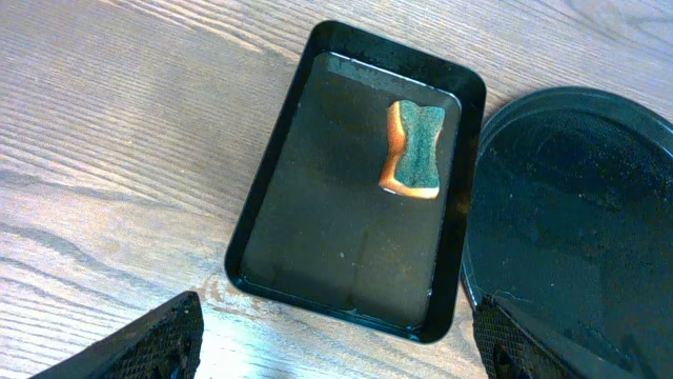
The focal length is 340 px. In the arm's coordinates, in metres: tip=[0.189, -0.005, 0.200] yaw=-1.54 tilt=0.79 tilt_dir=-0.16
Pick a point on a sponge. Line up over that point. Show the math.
Sponge: at (410, 177)
Spot straight below the gripper: (293, 303)
Gap right in the picture ~ 0.101 m
Gap up in the picture ~ 0.112 m
Picture right, in the arm's axes = (cos(yaw), sin(yaw)) = (cos(-1.54), sin(-1.54)) = (0.031, -1.000)
Picture up, in the arm's axes = (-sin(yaw), cos(yaw)) = (1.000, 0.031)
Move = gap right * picture right + gap up * picture up = 0.101 * (0.031, -1.000) + 0.112 * (1.000, 0.031) = (0.115, -0.098) m
New position = tip + move = (0.189, -0.005) + (0.115, -0.098) = (0.304, -0.103) m
Distance to move = sqrt(0.115**2 + (-0.098)**2) = 0.151 m
Lined up already (within 0.02 m)? 0.151 >= 0.02, so no
